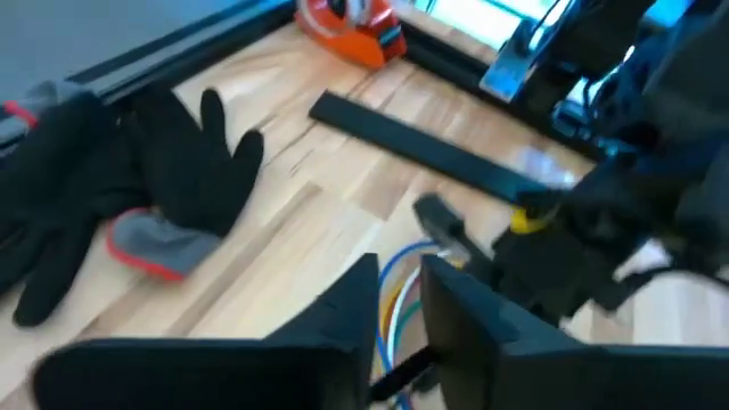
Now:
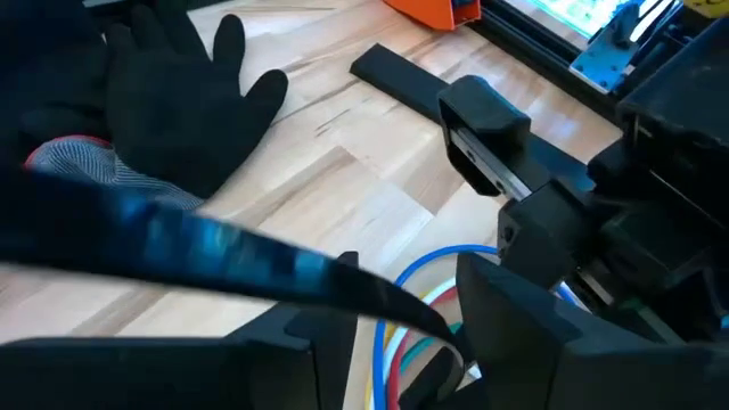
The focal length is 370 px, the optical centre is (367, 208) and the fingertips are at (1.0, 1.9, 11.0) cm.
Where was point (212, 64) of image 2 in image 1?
[203, 133]
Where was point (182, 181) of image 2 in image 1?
[208, 229]
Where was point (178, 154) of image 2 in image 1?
[202, 212]
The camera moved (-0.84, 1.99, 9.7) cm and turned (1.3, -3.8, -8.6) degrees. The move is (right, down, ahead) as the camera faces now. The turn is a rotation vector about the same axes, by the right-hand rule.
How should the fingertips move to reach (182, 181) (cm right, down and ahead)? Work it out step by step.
Match in image 1: (208, 229)
Lens distortion: small
Without the rotation = (208, 229) rotated by (-1.3, 3.8, 8.6) degrees = (234, 215)
Shift in x = 234 - 182 = 52 px
Pixels from centre = 234 - 367 = -133 px
Depth = (focal length × move right - pixels from centre × move ahead) / shift = (370 × (-0.84) - (-133) × 9.7) / 52 = (-310.8 - (-1290.1)) / 52 = 979.3 / 52 = 18.8 cm
Right of the camera = (x - centre x) × depth / focal length = (182 - 367) × 18.8 / 370 = -9.4 cm
Down from the camera = (y - centre y) × depth / focal length = (181 - 208) × 18.8 / 370 = -1.4 cm
Offset = (right, down, depth) - fingertips = (-9.4, -1.4, 18.8) - (1.0, 1.9, 11.0) = (-10.4, -3.3, 7.8) cm
Between the fingers? no
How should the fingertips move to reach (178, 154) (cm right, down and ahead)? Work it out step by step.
Match in image 1: (202, 212)
Lens distortion: small
Without the rotation = (202, 212) rotated by (-1.3, 3.8, 8.6) degrees = (231, 198)
Shift in x = 231 - 178 = 53 px
Pixels from centre = 231 - 367 = -136 px
Depth = (focal length × move right - pixels from centre × move ahead) / shift = (370 × (-0.84) - (-136) × 9.7) / 53 = (-310.8 - (-1319.2)) / 53 = 1008.4 / 53 = 19.0 cm
Right of the camera = (x - centre x) × depth / focal length = (178 - 367) × 19.0 / 370 = -9.7 cm
Down from the camera = (y - centre y) × depth / focal length = (154 - 208) × 19.0 / 370 = -2.8 cm
Offset = (right, down, depth) - fingertips = (-9.7, -2.8, 19.0) - (1.0, 1.9, 11.0) = (-10.7, -4.7, 8.0) cm
Between the fingers? no
